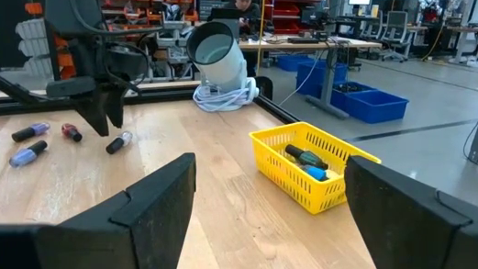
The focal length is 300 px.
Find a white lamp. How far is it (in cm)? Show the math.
Position in the image: (226, 91)
Endpoints: (197, 27), (233, 109)
Apparent size = sqrt((233 - 197)**2 + (109 - 27)**2) = 90 px
True size ~ 20.0 cm
Distance from the camera = focal length * true size / apparent size = 300 * 20.0 / 90 = 66.7 cm
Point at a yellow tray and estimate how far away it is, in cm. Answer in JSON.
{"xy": [317, 195], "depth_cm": 34.3}
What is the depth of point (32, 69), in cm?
234.7
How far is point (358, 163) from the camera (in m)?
0.095
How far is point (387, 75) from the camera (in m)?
4.632
